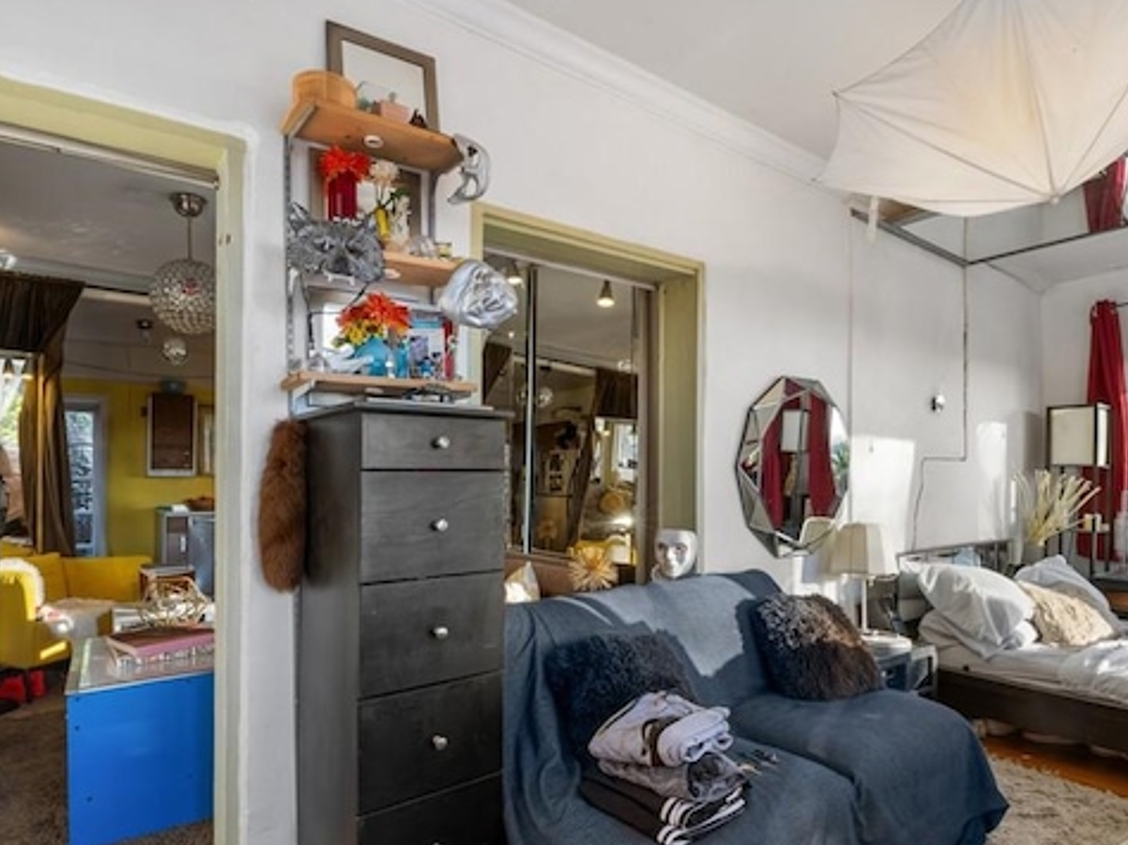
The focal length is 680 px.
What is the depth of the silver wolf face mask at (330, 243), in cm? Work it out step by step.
Endpoints: (286, 235), (384, 256)
Real size ~ 27.0 cm
Size in pixels = sqrt((384 - 286)**2 + (256 - 235)**2) = 100 px
Distance from the camera = focal length * real size / size in pixels = 680 * 27.0 / 100 = 183.6 cm
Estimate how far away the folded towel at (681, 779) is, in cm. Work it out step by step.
Endpoints: (610, 777), (743, 767)
Real size ~ 31.8 cm
Size in pixels = sqrt((743 - 610)**2 + (777 - 767)**2) = 133 px
Distance from the camera = focal length * real size / size in pixels = 680 * 31.8 / 133 = 162.6 cm
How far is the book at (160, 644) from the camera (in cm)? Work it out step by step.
Endpoints: (111, 647), (213, 630)
Real size ~ 38.9 cm
Size in pixels = sqrt((213 - 111)**2 + (647 - 630)**2) = 103 px
Distance from the camera = focal length * real size / size in pixels = 680 * 38.9 / 103 = 256.8 cm
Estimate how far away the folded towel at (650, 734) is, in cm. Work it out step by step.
Endpoints: (593, 734), (731, 740)
Real size ~ 34.0 cm
Size in pixels = sqrt((731 - 593)**2 + (740 - 734)**2) = 138 px
Distance from the camera = focal length * real size / size in pixels = 680 * 34.0 / 138 = 167.5 cm
